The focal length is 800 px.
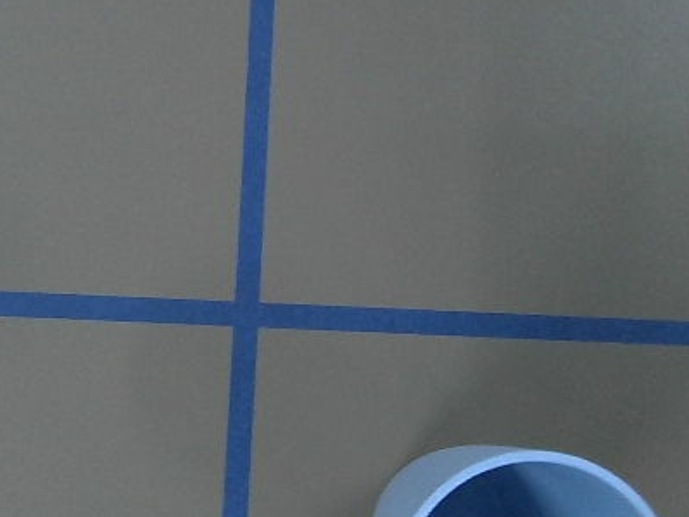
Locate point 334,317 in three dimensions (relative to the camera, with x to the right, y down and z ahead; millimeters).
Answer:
(-4, 22, 301)

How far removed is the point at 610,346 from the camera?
31.4 cm

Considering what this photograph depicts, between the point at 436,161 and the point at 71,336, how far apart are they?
151 mm

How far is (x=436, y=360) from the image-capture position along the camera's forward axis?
0.304 metres

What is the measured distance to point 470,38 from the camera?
1.044 ft

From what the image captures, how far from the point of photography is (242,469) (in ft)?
0.954

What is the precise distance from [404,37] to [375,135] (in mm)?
40

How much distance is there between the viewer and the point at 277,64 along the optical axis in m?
0.307

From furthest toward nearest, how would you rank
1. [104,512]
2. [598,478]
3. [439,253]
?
[439,253] → [104,512] → [598,478]

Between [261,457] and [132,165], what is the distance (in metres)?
0.119

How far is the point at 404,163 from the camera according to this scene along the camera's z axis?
0.310 metres

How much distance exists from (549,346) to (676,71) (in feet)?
0.389

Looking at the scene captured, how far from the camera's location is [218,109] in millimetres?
302

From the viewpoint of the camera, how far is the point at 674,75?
0.328 metres

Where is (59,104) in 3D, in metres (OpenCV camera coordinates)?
(-0.106, -0.058, 0.295)

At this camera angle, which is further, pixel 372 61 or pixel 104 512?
pixel 372 61

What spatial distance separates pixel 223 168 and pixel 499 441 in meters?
0.145

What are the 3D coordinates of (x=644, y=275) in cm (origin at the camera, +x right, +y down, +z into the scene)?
(11.4, 0.7, 31.8)

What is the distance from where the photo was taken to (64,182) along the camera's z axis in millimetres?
292

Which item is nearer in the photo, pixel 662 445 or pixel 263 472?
pixel 263 472

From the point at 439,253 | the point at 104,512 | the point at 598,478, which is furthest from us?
the point at 439,253

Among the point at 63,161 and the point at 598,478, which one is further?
the point at 63,161

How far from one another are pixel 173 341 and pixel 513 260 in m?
0.132
